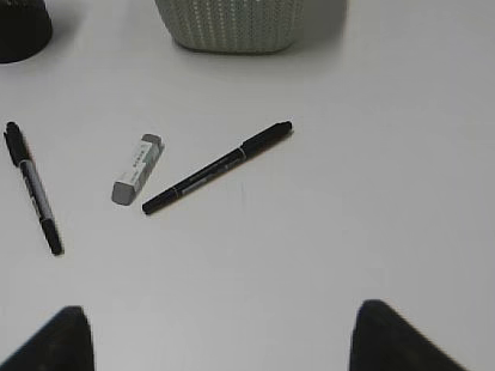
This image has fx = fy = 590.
Prompt: How far is the basket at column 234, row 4 from me, looking through this camera (millimeters)? Reply in plain English.
Response: Close to 471 millimeters.

Prompt: In the hand cam, gripper up or down to aim squarely at the basket? Reply in plain English.
Response: It's up.

Prompt: Should the TCP slide left or right to align with the basket? Reply in plain English.
Response: The answer is right.

